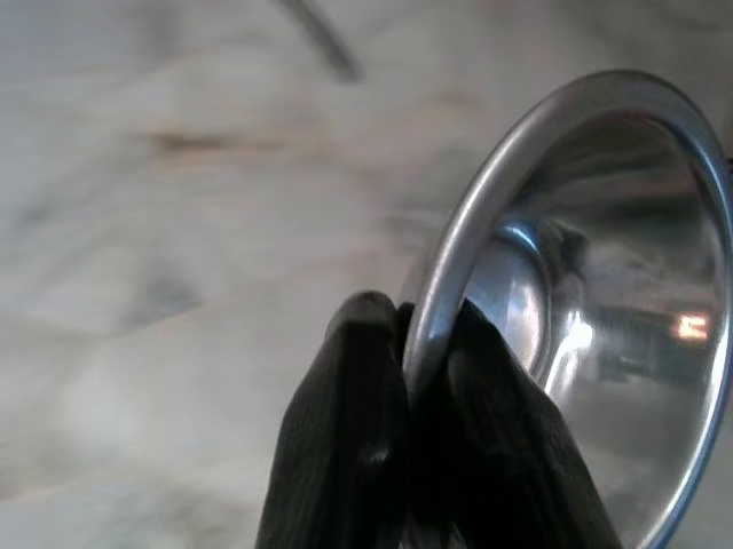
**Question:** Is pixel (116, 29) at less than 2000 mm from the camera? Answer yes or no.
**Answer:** yes

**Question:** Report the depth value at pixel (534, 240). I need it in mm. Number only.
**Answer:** 144

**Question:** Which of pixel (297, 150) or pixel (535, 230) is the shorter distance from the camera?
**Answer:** pixel (535, 230)

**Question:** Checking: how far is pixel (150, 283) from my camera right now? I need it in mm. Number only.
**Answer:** 771

